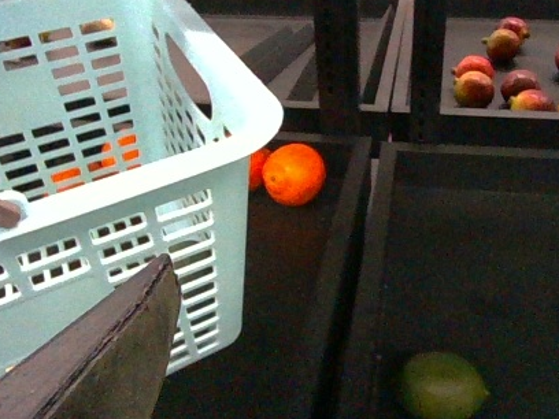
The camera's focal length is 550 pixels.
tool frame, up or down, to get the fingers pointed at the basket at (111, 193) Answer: down
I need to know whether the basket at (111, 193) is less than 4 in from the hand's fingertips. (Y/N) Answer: N
